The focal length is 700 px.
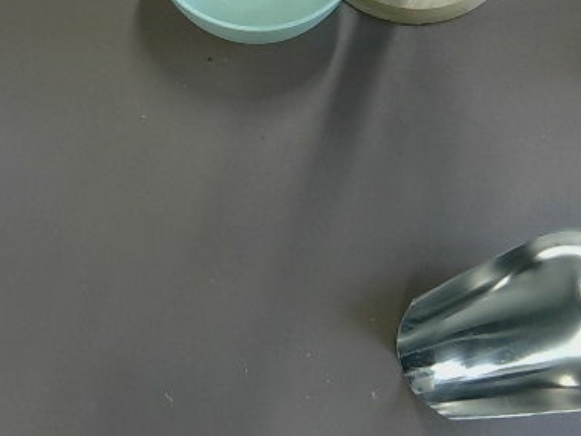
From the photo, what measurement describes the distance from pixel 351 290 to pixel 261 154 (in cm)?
10.2

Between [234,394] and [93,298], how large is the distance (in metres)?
0.10

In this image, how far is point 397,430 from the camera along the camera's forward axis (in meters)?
0.41

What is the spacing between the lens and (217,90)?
457 millimetres

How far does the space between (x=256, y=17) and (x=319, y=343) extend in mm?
215

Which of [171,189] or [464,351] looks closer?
[464,351]

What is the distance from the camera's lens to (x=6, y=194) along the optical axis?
1.426 feet

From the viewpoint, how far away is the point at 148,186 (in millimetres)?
440

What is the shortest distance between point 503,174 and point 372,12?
13.8 cm

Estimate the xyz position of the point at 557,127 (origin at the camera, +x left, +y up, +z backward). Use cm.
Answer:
(-17.4, 5.9, -46.3)

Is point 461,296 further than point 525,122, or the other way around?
point 525,122

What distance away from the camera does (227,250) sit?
433 mm

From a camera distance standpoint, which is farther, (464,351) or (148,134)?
(148,134)

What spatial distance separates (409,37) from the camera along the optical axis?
0.47 m

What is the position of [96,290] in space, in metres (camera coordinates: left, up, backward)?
(0.116, -0.044, -0.424)

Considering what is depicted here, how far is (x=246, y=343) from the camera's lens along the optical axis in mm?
421

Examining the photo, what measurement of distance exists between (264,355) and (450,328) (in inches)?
4.28

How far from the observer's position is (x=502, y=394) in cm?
40.0

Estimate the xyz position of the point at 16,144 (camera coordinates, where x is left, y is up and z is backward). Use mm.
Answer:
(174, 47, -442)

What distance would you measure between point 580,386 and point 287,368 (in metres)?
0.16

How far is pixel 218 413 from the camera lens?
0.41 meters
